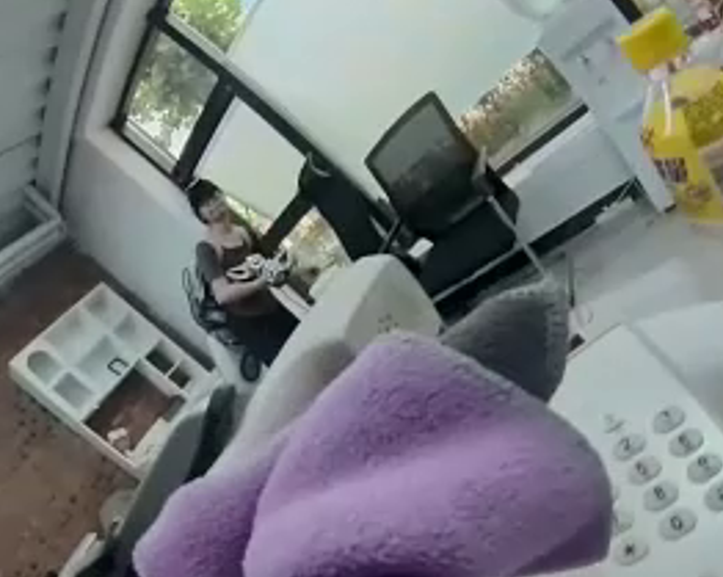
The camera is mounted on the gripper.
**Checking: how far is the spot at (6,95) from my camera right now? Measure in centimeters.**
203.5 cm

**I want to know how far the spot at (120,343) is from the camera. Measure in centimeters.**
300.4 cm

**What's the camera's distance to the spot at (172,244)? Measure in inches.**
118.6 in

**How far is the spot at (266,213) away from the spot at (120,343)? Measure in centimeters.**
158.2 cm

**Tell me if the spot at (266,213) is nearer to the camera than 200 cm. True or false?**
False

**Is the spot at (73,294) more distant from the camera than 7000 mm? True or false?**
False

